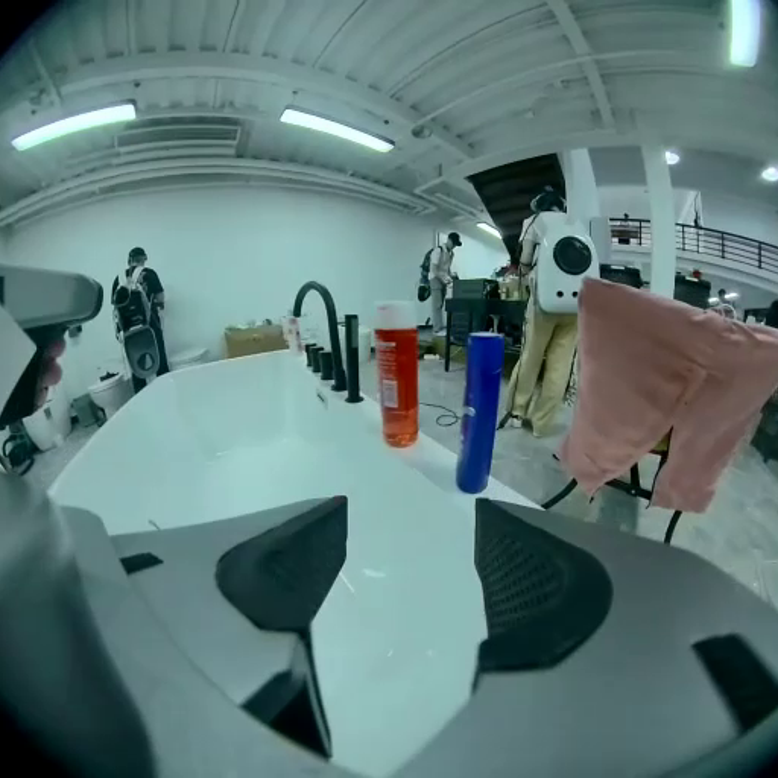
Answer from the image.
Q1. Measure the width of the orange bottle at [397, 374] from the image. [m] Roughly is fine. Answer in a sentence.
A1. My estimate is 0.06 meters.

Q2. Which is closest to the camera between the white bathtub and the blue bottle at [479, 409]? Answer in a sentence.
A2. I'd say the blue bottle.

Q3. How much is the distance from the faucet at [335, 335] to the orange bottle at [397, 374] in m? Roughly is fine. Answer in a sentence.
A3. I'd say 0.33 meters.

